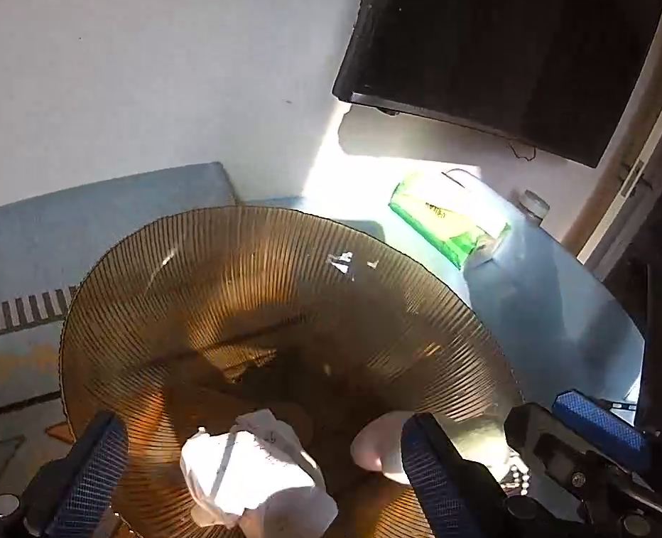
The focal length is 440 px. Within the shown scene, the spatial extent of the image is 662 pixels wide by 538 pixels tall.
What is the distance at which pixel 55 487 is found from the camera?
0.220ft

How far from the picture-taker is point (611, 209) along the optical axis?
1.52 meters

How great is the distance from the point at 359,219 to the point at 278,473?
394 mm

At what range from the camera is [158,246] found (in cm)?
25.4

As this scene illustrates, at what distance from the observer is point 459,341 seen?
301 mm

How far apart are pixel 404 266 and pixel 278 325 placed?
0.346 feet

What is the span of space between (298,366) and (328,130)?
10.99 inches

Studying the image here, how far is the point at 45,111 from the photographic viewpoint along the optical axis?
10.04 inches

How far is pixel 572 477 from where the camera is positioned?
0.12 m

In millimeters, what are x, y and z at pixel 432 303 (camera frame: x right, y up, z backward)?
(76, -25, -318)

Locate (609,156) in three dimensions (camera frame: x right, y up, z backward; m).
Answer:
(1.161, 0.471, -1.489)

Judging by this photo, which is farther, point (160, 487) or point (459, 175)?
point (459, 175)

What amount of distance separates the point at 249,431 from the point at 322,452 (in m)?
0.10

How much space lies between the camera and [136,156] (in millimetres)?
337

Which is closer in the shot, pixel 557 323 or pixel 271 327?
pixel 271 327

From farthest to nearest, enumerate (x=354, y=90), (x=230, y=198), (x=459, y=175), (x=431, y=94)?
(x=459, y=175), (x=230, y=198), (x=431, y=94), (x=354, y=90)

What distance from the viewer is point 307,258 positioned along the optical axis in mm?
332
